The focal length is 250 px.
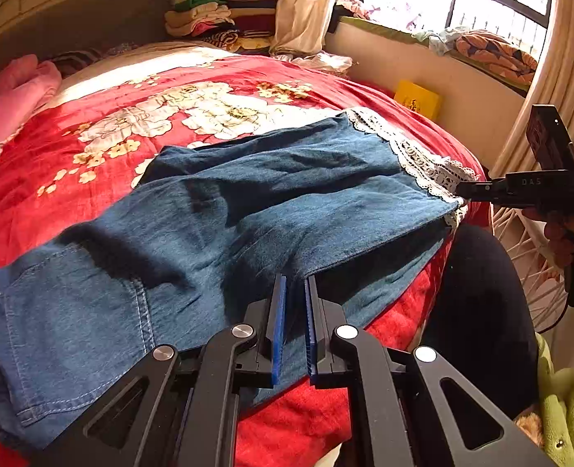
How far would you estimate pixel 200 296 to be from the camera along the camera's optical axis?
0.481ft

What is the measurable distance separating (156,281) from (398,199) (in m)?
0.206

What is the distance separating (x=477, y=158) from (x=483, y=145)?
9.7 centimetres

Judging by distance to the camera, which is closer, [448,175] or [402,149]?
[448,175]

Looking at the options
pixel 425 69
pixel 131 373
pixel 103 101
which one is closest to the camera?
pixel 131 373

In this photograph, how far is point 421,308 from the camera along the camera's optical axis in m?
0.192

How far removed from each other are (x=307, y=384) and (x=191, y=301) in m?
0.085

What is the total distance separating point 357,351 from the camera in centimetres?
6.8

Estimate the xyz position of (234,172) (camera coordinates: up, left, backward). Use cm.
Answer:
(4.7, 4.1, -19.1)

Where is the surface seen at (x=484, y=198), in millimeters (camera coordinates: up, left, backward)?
(35, -215, -214)

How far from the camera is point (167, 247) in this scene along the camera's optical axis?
0.492 ft

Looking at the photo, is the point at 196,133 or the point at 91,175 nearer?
the point at 91,175

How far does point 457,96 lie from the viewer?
1116 mm

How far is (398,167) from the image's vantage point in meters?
0.260

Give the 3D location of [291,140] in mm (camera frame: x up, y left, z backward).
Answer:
(97, -4, -253)

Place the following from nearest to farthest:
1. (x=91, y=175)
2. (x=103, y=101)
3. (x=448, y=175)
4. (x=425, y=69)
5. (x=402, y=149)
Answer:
(x=91, y=175) → (x=448, y=175) → (x=402, y=149) → (x=103, y=101) → (x=425, y=69)

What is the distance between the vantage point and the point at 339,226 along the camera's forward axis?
6.66 inches

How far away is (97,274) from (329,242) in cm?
15.2

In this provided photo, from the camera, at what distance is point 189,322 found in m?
0.134

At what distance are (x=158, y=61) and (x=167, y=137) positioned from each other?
752 millimetres

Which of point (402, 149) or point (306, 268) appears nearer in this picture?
point (306, 268)

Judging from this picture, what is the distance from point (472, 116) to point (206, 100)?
1532 mm

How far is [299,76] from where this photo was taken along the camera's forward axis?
488mm
